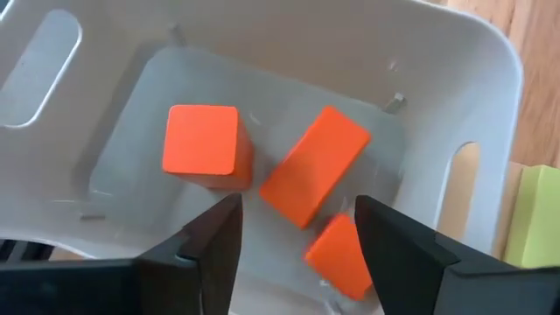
When pixel columns are numbered from the left, which object has the smaller column index, the small red-orange cube at [333, 256] or the lime green bar at [534, 241]? -> the small red-orange cube
If the small red-orange cube at [333, 256] drifted to the right in the image and the lime green bar at [534, 241] didn't move, would the two get closer horizontally? -> yes
